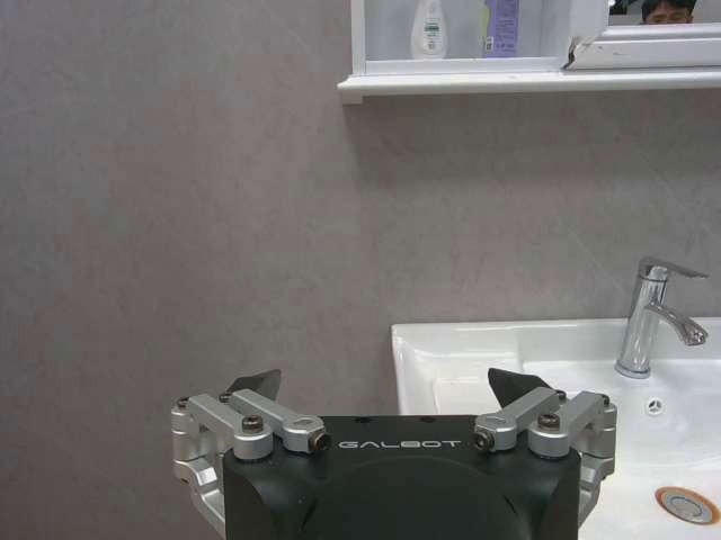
The depth of the spot at (455, 248) is 748 mm.
The depth of the spot at (132, 408) is 834 mm.
The spot at (561, 379) sits 721 mm from the camera.
Taking depth into account, the spot at (699, 43) and the spot at (288, 195) are 595 mm apart.
Going straight from the spot at (287, 77) to the spot at (35, 98) covers 399 mm.
The spot at (35, 98) has a depth from the camera of 691 mm.
The range from the camera to the spot at (287, 77) is 680 mm.
